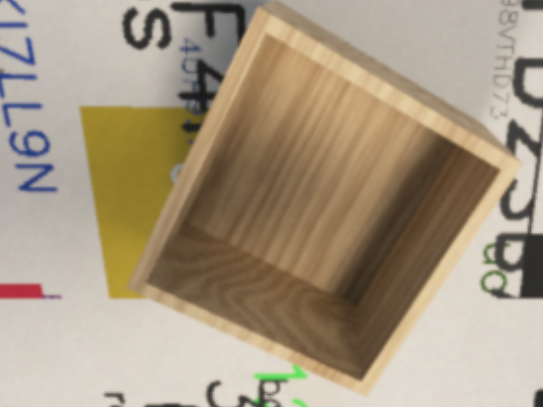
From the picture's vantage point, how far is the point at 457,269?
299 mm

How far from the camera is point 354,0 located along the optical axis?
26.9 cm

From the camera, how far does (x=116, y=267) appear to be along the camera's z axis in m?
0.313

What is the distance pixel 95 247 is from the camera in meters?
0.311

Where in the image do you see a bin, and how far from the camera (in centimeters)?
(321, 203), 29.2 centimeters

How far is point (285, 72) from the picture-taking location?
27.7 cm
